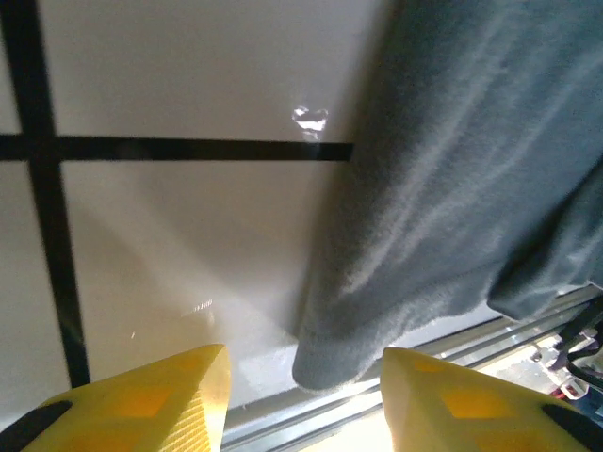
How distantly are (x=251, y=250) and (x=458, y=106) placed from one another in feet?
0.167

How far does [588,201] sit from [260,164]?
12.8 cm

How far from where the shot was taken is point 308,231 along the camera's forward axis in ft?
0.280

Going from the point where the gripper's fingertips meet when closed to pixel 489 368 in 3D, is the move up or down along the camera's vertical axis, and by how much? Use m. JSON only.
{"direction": "down", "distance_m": 0.074}

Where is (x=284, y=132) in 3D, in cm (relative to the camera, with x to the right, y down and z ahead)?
(-0.3, -1.7, 6.5)

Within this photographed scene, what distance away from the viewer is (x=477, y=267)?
0.131 metres

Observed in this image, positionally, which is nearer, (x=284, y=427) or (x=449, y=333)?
(x=284, y=427)

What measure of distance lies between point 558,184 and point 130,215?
0.417 feet

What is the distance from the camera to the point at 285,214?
0.079 m

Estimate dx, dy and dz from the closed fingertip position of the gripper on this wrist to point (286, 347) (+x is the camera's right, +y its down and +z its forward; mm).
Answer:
(-5, 4, 24)

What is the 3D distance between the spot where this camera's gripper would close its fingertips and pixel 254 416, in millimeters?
60

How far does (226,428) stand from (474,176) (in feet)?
0.388

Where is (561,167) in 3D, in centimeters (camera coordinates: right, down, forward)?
(8.1, -1.9, 11.4)

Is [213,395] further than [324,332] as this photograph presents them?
No

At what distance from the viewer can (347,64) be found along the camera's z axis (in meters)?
0.062

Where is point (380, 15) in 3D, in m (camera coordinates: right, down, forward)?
(0.013, -0.034, 0.059)

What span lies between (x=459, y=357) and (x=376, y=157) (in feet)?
0.633

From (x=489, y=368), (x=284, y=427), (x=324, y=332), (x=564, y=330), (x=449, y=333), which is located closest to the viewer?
(x=324, y=332)

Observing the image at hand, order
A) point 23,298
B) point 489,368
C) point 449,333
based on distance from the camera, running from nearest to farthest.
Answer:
point 23,298 → point 449,333 → point 489,368

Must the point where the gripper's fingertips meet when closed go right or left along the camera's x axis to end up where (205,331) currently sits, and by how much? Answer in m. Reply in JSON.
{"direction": "left", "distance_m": 0.025}

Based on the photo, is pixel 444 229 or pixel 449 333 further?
pixel 449 333

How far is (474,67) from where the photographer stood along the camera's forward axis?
0.221 feet

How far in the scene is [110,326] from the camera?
0.077 metres

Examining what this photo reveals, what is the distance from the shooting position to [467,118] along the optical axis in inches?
3.13

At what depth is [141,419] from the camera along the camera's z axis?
60 mm

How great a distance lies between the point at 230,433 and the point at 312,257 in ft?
0.306

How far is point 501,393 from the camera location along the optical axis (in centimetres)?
6.8
